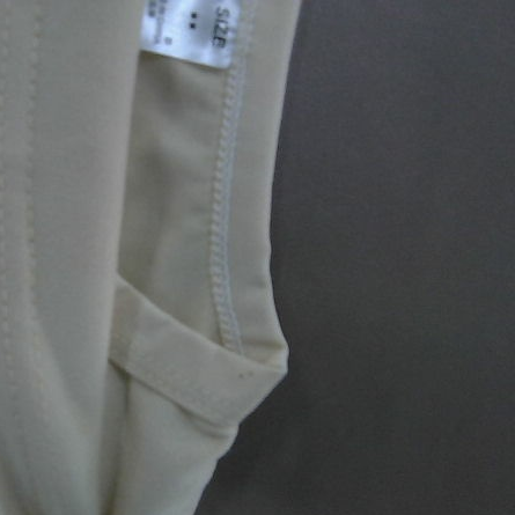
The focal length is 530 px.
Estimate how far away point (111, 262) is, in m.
0.132
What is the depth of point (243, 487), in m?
0.151
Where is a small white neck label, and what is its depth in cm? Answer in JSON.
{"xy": [185, 29], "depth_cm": 13.2}
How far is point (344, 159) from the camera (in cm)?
15.1
